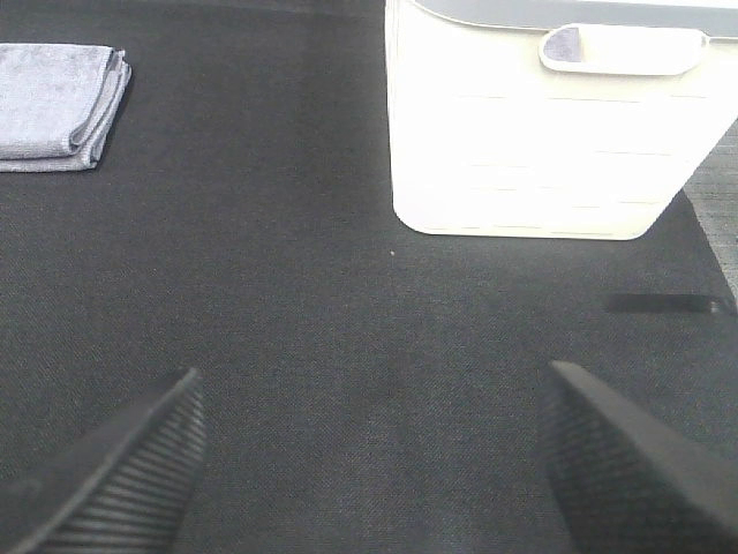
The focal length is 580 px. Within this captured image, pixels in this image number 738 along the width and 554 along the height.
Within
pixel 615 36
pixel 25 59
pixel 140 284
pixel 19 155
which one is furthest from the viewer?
pixel 25 59

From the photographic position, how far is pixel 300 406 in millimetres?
372

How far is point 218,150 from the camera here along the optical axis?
20.71 inches

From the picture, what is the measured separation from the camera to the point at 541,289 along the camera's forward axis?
0.441 meters

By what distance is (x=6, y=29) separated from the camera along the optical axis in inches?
24.79

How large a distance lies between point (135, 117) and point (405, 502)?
0.423 meters

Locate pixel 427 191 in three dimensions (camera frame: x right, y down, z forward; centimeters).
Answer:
(4.3, -4.9, 42.6)

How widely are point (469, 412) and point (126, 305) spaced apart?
9.86 inches

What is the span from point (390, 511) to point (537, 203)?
0.239 m

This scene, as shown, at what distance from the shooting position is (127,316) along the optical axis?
0.408 metres

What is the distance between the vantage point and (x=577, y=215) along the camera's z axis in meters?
0.440

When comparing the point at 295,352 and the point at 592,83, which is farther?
the point at 295,352

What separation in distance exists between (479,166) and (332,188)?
0.490 ft

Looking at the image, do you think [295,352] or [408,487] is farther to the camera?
[295,352]

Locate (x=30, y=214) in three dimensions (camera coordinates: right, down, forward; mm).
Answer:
(-270, -34, 464)

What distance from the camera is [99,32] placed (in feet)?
2.086

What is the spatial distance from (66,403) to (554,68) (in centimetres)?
35.6

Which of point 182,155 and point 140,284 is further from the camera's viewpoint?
point 182,155

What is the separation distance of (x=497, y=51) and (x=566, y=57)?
42 mm

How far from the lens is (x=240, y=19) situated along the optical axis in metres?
0.673

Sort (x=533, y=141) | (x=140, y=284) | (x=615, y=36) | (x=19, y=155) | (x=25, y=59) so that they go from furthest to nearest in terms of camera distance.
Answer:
(x=25, y=59)
(x=19, y=155)
(x=140, y=284)
(x=533, y=141)
(x=615, y=36)

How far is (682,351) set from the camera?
0.410 m

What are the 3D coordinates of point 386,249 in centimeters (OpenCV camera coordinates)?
(1.4, -0.6, 46.0)
